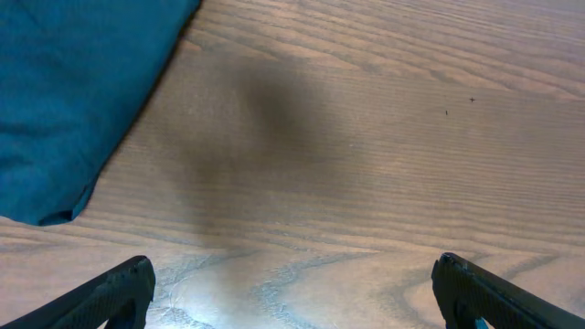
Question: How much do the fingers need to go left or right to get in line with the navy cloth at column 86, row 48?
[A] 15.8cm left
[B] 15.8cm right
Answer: A

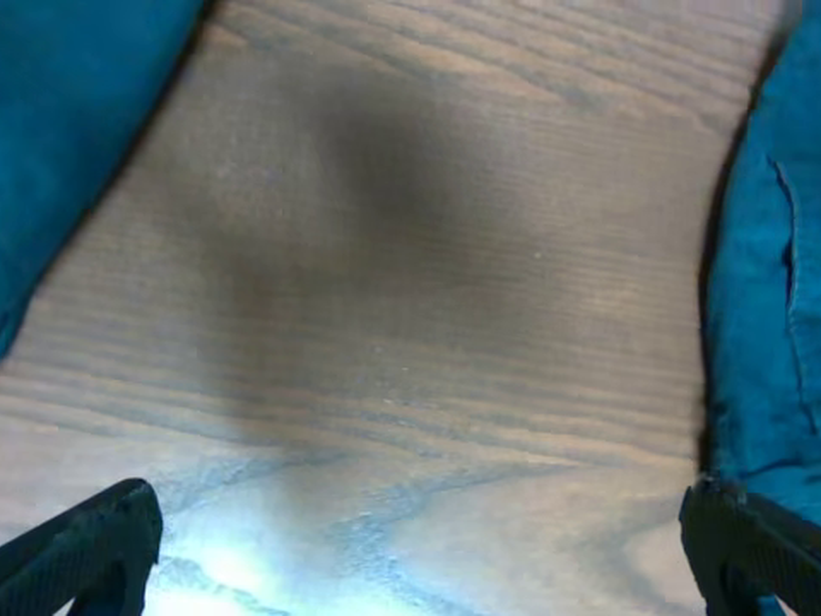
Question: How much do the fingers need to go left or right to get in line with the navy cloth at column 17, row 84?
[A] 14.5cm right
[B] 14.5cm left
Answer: B

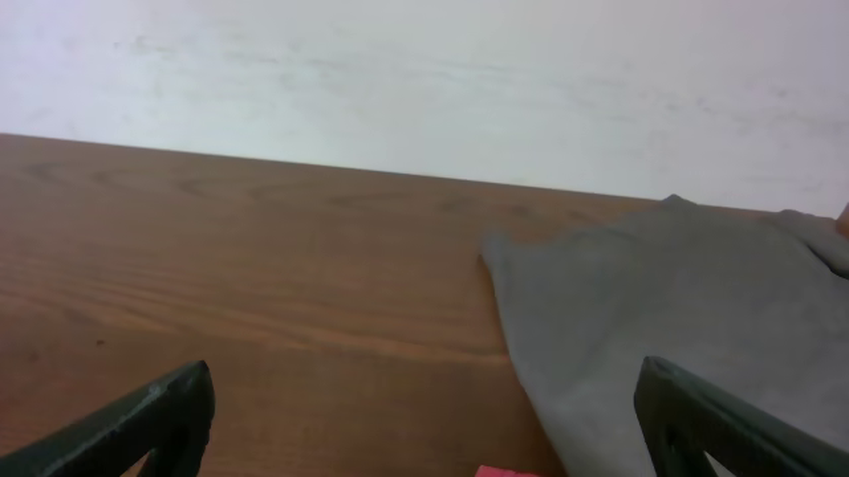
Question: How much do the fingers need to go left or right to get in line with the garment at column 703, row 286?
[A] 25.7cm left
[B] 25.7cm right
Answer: B

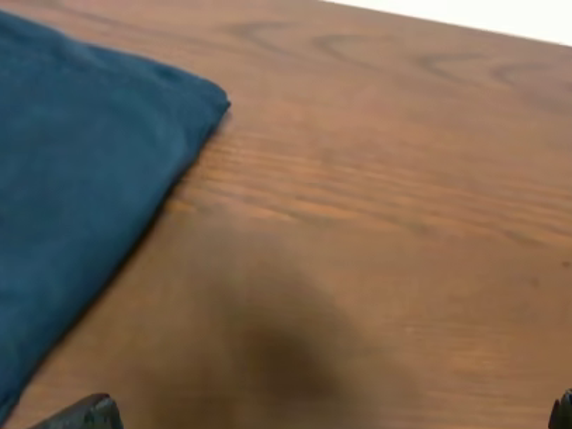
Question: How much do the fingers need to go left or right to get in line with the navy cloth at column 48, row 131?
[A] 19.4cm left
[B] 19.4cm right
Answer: A

